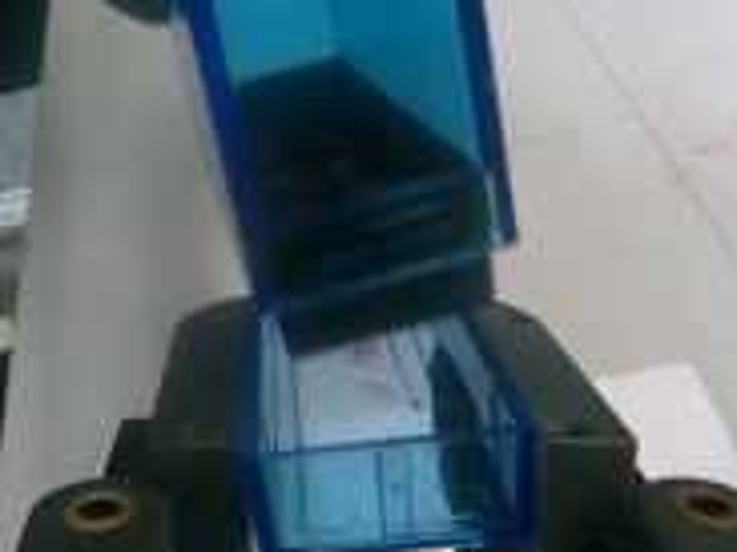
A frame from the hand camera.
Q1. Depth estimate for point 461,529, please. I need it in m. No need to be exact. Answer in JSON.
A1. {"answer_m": 0.07}

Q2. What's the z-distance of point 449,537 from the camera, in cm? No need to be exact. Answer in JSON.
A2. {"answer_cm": 7}

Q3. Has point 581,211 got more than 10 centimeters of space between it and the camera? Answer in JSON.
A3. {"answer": true}

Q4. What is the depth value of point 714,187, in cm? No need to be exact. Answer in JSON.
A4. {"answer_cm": 26}

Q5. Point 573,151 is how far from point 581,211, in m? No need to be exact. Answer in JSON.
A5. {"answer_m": 0.03}

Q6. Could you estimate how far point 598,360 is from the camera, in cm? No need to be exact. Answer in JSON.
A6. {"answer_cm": 22}

